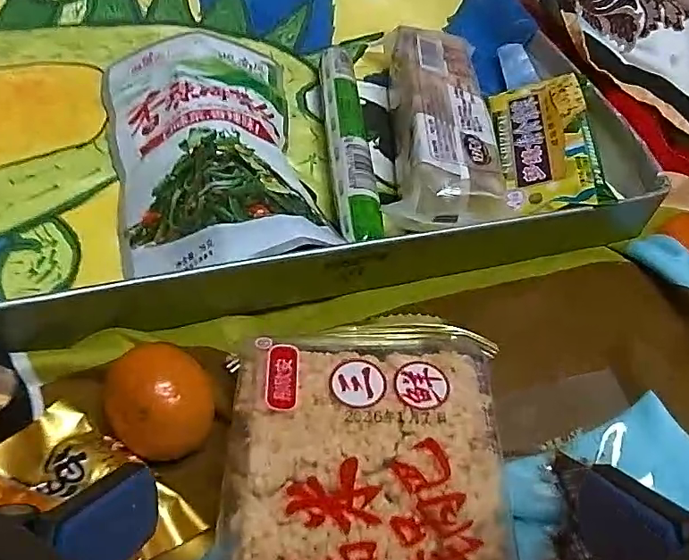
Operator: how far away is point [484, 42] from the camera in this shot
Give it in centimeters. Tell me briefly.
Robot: Point [484, 42] appears at a camera distance of 36.5 cm.
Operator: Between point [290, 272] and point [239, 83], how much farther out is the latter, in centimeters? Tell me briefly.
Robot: The depth gap between point [290, 272] and the farther point [239, 83] is 6.7 cm.
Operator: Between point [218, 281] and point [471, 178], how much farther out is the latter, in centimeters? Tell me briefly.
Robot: Compared with point [218, 281], point [471, 178] is farther from the lens by 4.9 cm.
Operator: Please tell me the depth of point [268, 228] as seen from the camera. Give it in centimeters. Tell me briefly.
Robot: From the lens, point [268, 228] is about 21.7 cm away.
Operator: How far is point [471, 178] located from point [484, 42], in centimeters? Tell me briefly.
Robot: The distance from point [471, 178] to point [484, 42] is 15.4 cm.
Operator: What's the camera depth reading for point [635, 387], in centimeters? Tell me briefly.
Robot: Measured from the camera, point [635, 387] is 20.7 cm away.
